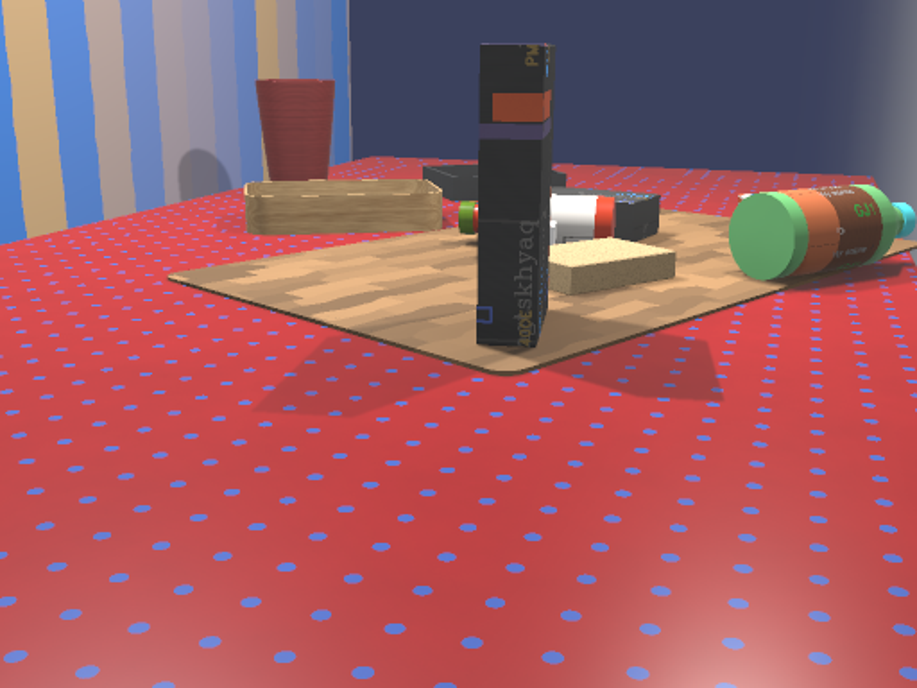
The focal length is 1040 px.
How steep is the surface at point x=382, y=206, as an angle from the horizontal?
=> 90 deg
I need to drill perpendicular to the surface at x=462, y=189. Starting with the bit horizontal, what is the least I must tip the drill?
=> 0 deg
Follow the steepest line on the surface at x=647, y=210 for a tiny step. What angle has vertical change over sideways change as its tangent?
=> 89 deg
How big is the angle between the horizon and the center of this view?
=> 16 deg
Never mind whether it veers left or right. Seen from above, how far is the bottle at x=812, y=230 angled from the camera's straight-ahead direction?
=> 59 deg
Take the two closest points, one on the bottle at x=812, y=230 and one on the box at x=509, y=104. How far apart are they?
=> 20.0 centimetres
